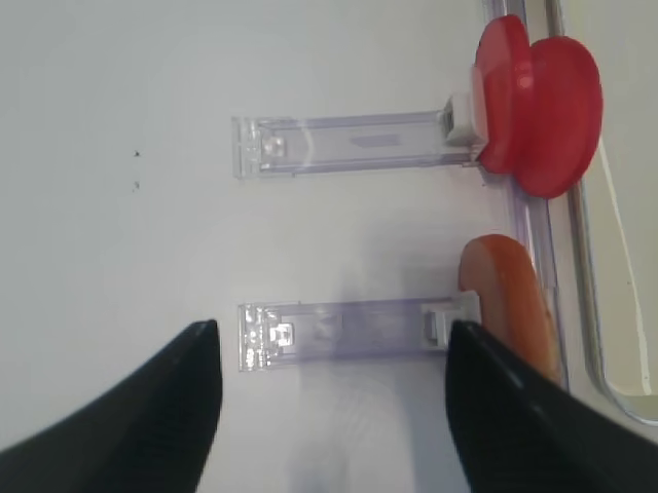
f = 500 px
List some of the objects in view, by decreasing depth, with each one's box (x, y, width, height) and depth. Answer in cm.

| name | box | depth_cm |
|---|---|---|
| red plastic toy | [475, 15, 127, 183] | 25.2 |
| orange toy | [459, 234, 102, 149] | 21.6 |

